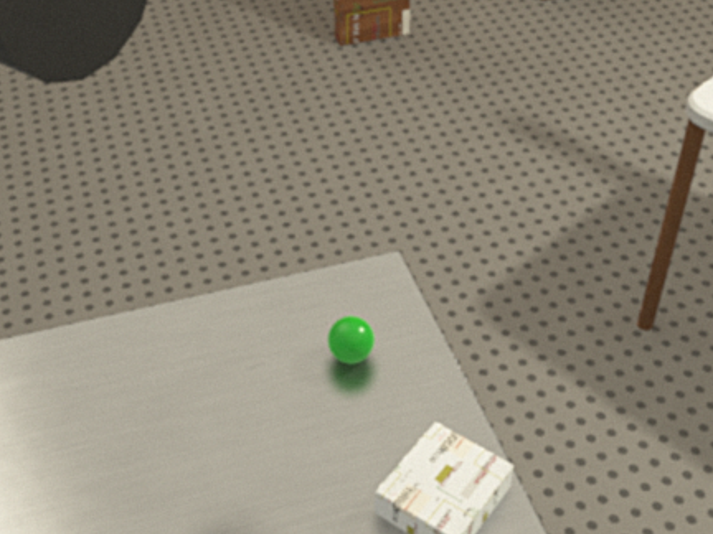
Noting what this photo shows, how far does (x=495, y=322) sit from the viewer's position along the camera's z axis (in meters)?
1.841

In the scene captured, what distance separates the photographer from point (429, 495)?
77.3 centimetres

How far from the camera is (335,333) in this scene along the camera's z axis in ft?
2.892

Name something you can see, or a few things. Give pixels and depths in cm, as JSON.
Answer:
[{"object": "ball", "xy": [350, 340], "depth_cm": 87.6}, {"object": "box", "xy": [443, 490], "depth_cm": 77.6}]

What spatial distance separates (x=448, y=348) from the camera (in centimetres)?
91.5

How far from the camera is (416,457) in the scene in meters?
0.798

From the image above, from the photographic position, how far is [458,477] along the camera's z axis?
0.785 m
